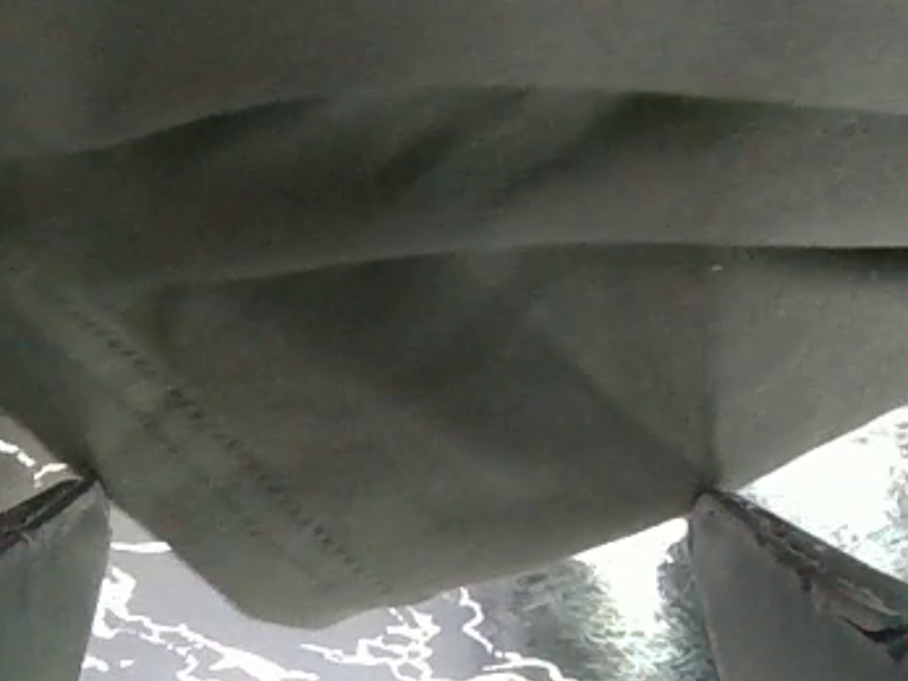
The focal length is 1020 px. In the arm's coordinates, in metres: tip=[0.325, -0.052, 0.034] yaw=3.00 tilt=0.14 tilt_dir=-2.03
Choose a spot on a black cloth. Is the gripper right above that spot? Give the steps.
Black cloth: at (427, 158)
Where the gripper would land: (398, 509)
Error right in the image ≈ 0.003 m
Error up in the image ≈ 0.058 m
Image right, in the arm's axes = (cos(yaw), sin(yaw)) = (cos(3.00), sin(3.00)) = (-0.990, 0.141)
Image up, in the arm's axes = (-sin(yaw), cos(yaw)) = (-0.141, -0.990)
Move = error right * image right + error up * image up = 0.003 * (-0.990, 0.141) + 0.058 * (-0.141, -0.990) = (-0.011, -0.057) m
Goal = tip + move = (0.325, -0.052) + (-0.011, -0.057) = (0.314, -0.109) m
Distance to move = sqrt((-0.011)^2 + (-0.057)^2) = 0.058 m
Lined up (within 0.02 m)? 0.058 >= 0.02, so no
